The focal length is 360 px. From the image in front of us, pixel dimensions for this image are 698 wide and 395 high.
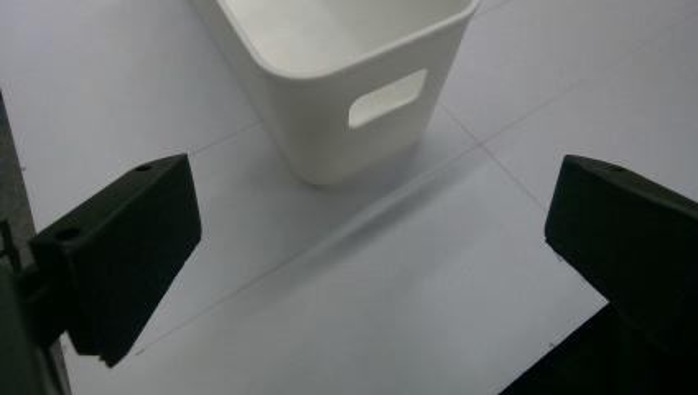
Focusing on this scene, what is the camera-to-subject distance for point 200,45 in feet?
0.872

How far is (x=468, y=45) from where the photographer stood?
26.2 centimetres

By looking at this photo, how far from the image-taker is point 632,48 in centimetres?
25.8

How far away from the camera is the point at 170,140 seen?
22.5cm

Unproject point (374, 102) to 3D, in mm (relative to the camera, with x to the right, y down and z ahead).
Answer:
(18, -61, 232)

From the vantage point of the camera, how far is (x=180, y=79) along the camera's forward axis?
0.819ft

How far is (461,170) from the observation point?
8.39 inches

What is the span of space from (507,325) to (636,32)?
0.250 meters

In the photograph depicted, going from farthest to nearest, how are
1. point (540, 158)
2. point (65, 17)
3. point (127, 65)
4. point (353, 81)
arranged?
point (65, 17) → point (127, 65) → point (540, 158) → point (353, 81)

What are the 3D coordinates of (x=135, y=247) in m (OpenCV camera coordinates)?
(-0.040, 0.010, 0.067)

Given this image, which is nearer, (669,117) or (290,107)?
(290,107)

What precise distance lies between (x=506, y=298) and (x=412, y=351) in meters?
0.055

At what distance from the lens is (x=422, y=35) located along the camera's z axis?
0.132 m

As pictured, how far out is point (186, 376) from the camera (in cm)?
16.3

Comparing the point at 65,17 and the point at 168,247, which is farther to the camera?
the point at 65,17

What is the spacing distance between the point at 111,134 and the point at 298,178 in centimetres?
12.8

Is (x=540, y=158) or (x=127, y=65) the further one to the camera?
(x=127, y=65)

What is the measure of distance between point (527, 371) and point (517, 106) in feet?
0.527

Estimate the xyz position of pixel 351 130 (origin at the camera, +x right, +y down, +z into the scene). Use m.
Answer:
(0.002, -0.030, 0.165)

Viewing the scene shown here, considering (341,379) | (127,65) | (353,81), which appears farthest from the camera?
(127,65)

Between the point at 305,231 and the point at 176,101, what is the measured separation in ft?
0.435

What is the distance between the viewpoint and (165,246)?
0.076 m

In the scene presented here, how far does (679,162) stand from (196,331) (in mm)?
290
